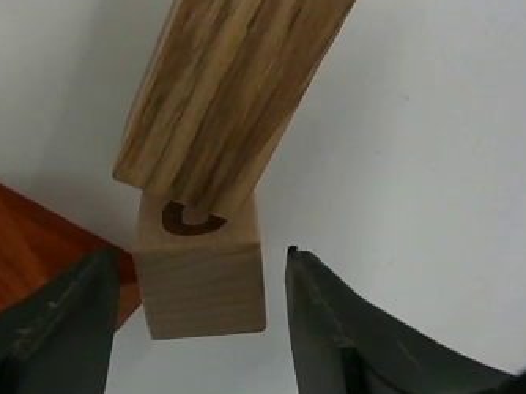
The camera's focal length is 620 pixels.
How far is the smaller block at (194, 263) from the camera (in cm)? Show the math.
True size ≈ 2.7 cm
Edges: (138, 268), (260, 259)
Size in the image = √((260 − 138)² + (268 − 259)²) = 122 px
Distance = focal length × true size ÷ size in the image = 620 × 2.7 ÷ 122 = 13.7 cm
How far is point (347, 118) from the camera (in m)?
0.157
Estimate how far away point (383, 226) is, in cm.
17.5
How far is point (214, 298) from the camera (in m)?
0.143
